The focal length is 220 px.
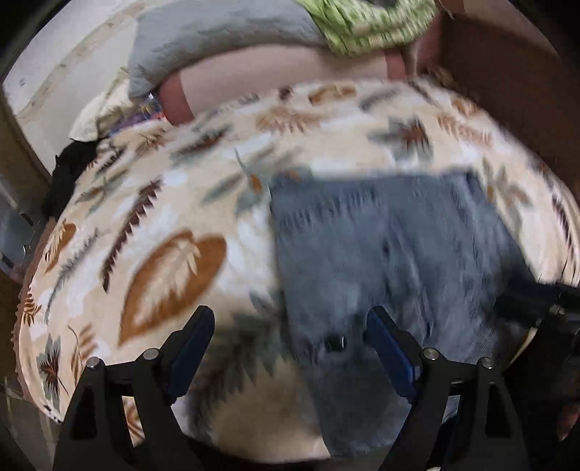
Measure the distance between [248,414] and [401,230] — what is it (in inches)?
7.15

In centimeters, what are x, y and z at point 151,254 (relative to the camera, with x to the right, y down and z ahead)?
(-17.1, 0.7, 23.8)

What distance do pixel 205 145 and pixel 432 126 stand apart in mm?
444

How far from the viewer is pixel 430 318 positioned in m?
0.111

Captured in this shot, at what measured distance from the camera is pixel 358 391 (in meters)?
0.113

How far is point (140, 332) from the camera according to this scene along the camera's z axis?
0.179m

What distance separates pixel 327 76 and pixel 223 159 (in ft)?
1.468

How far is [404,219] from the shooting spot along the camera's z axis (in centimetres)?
14.4

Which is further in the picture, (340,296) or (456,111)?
(456,111)

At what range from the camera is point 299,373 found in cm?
15.1

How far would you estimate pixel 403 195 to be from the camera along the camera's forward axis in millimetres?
158

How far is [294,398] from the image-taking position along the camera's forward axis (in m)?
0.142

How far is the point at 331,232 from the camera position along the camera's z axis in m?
0.157

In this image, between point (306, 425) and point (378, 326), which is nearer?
point (378, 326)

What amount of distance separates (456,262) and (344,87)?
573 mm

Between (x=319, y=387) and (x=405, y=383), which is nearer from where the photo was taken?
(x=405, y=383)

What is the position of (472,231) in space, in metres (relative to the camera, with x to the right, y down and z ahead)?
(0.150, -0.014, 0.137)
